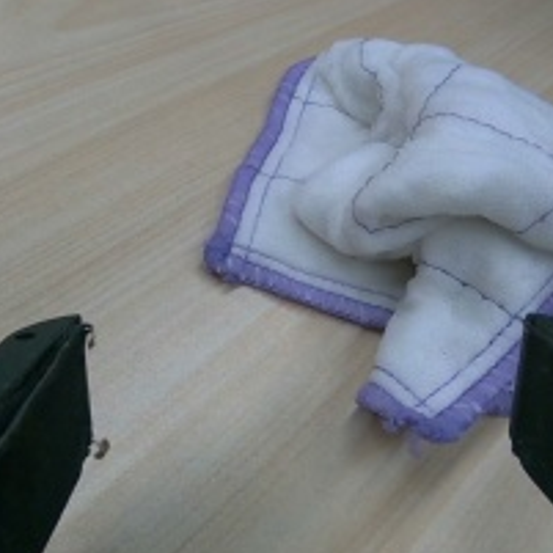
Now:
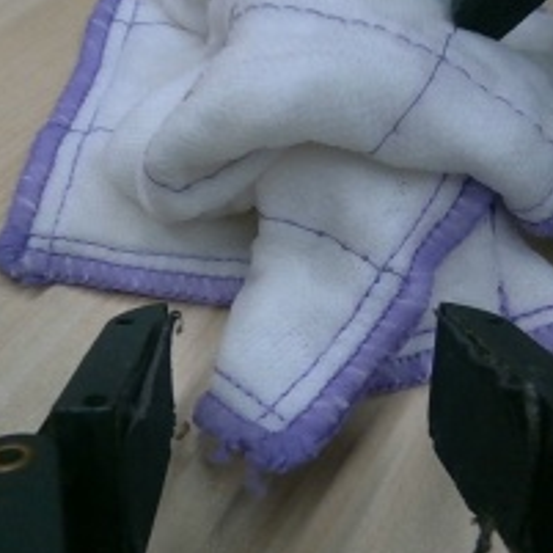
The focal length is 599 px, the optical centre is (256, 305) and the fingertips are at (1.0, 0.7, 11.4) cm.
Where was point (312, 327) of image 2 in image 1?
[455, 350]
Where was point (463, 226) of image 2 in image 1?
out of view
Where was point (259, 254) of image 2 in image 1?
[415, 291]
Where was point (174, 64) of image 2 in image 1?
[345, 139]
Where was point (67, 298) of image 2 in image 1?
[251, 298]
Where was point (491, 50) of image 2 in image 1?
out of view
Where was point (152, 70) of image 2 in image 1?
[326, 140]
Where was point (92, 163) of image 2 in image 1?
[275, 201]
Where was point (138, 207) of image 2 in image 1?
[319, 240]
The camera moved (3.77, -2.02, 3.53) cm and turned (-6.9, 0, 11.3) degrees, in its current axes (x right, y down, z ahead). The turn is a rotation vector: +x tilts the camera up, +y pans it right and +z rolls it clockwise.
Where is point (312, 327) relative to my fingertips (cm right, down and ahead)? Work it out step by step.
Same point in image 1: (455, 350)
Lens distortion: small
Without the rotation = (455, 350) rotated by (6.9, 0, -11.3) degrees = (453, 238)
Parallax in x = 453 - 312 = 141 px
Pixels from centre = 453 - 256 = 197 px
Depth = (focal length × move right - pixels from centre × move ahead) / parallax = (599 × 3.77 - 197 × 3.53) / 141 = (2258.23 - 695.41) / 141 = 1562.82 / 141 = 11.1 cm
Right of the camera = (x - centre x) × depth / focal length = (312 - 256) × 11.1 / 599 = 1.0 cm
Down from the camera = (y - centre y) × depth / focal length = (327 - 305) × 11.1 / 599 = 0.4 cm
From the fingertips = (right, down, depth) - fingertips = (1.0, 0.4, 11.1) - (1.0, 0.7, 11.4) = (0.0, -0.3, -0.3) cm
Is that point where the fingertips would close? yes
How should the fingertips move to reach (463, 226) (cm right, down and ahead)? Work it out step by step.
Same point in image 1: out of view, so can't triangulate
Depth by eye ≈ 12.0 cm
Right of the camera = (x - centre x) × depth / focal length = (463 - 256) × 12.0 / 599 = 4.1 cm
Down from the camera = (y - centre y) × depth / focal length = (226 - 305) × 12.0 / 599 = -1.6 cm
From the fingertips = (right, down, depth) - fingertips = (4.1, -1.6, 12.0) - (1.0, 0.7, 11.4) = (3.1, -2.3, 0.6) cm
Is that point where the fingertips would close? no
